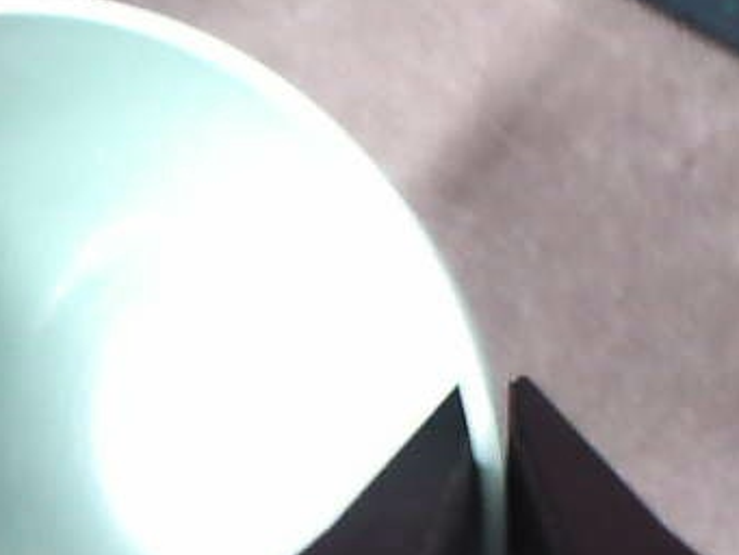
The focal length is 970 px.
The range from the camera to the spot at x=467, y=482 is ten centimetres.
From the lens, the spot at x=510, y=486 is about eleven centimetres away.
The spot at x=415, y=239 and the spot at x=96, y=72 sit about six centimetres from each other.
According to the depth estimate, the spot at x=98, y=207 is sixteen centimetres from the camera.
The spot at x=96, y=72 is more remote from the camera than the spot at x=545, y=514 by four centimetres.
